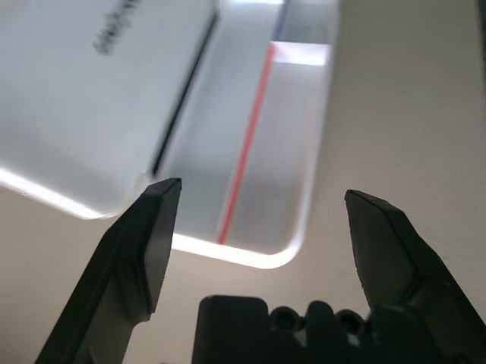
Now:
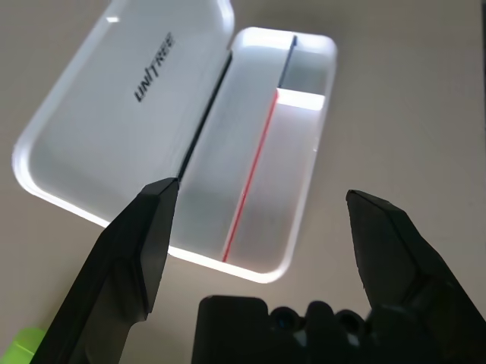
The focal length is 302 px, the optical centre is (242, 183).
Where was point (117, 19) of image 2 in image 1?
out of view
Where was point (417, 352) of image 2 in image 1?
on the gripper
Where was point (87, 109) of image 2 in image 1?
out of view
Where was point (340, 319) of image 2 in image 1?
on the gripper
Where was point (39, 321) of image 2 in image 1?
out of view
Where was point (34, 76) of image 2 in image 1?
out of view
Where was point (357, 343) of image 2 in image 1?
on the gripper
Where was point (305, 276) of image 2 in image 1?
hidden
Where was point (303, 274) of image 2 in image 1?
hidden
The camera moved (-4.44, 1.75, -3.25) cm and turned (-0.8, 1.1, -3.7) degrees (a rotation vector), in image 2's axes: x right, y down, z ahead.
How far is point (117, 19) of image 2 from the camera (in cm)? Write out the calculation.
In image 1: out of view, so can't triangulate
Depth by eye ≈ 15.7 cm
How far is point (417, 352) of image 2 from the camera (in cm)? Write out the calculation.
In image 1: it moves with the camera, so can't triangulate
Depth by eye ≈ 5.5 cm
